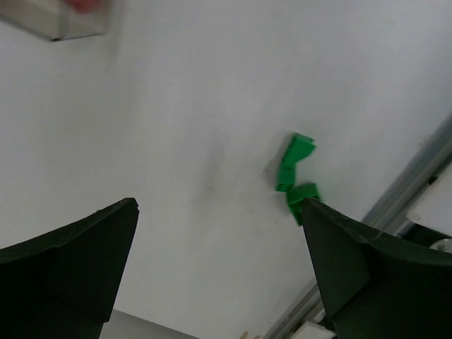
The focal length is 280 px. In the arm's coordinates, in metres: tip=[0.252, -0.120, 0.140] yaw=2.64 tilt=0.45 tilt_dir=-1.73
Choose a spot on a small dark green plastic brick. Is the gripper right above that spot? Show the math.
Small dark green plastic brick: at (295, 195)
Spot straight below the gripper: (243, 130)
Gap right in the picture ~ 0.052 m
Gap up in the picture ~ -0.060 m
Picture right, in the arm's axes = (cos(yaw), sin(yaw)) = (cos(2.64), sin(2.64)) = (-0.877, 0.481)
Picture up, in the arm's axes = (-sin(yaw), cos(yaw)) = (-0.481, -0.877)
Move = gap right * picture right + gap up * picture up = 0.052 * (-0.877, 0.481) + (-0.060) * (-0.481, -0.877) = (-0.017, 0.078) m
Target = tip + move = (0.252, -0.120) + (-0.017, 0.078) = (0.235, -0.042) m
Distance to move = sqrt((-0.017)**2 + 0.078**2) = 0.080 m
Lined up (within 0.02 m)? 0.080 >= 0.02, so no
